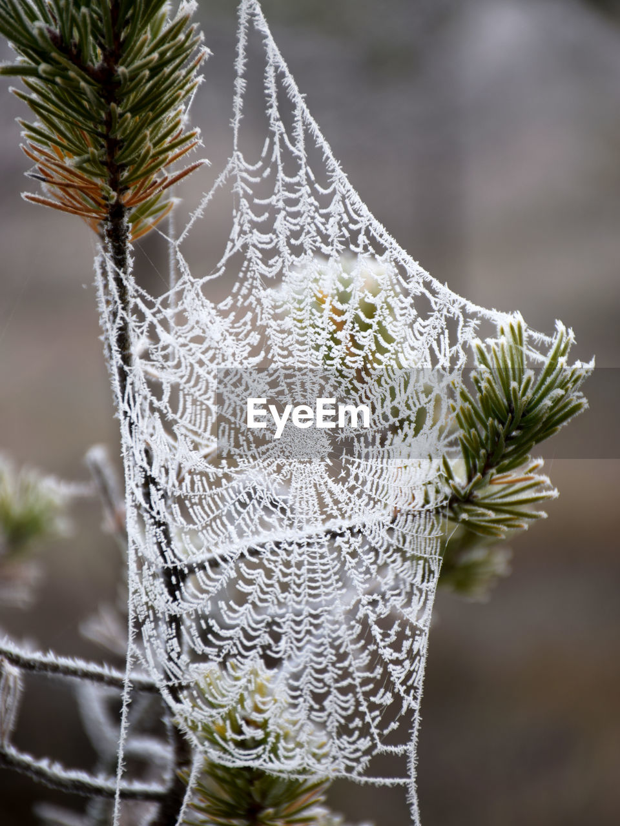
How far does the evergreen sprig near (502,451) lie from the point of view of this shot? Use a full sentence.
The evergreen sprig near (502,451) lies at roughly 24.1 centimeters from the camera.
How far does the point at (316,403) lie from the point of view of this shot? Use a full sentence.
The point at (316,403) lies at roughly 34.4 centimeters from the camera.
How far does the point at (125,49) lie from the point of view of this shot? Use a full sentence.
The point at (125,49) lies at roughly 20.5 centimeters from the camera.
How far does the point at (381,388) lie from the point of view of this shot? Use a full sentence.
The point at (381,388) lies at roughly 29.5 centimeters from the camera.
